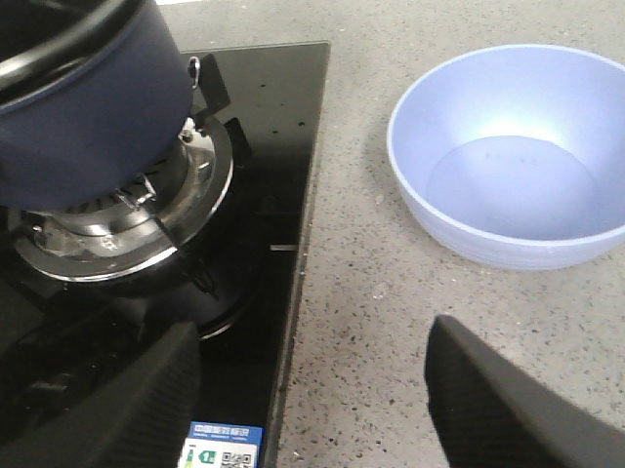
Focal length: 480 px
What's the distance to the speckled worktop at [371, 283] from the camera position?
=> Estimated at 30.4 centimeters.
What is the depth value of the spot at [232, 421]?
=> Depth: 26.2 centimeters.
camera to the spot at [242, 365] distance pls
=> The depth is 28.0 centimeters.
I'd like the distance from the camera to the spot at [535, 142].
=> Roughly 32.7 centimeters.
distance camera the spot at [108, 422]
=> That's 7.2 centimeters.
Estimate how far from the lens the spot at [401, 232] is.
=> The depth is 32.2 centimeters.
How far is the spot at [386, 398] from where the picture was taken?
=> Roughly 26.2 centimeters from the viewpoint.
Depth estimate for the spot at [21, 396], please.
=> Approximately 29.2 centimeters.
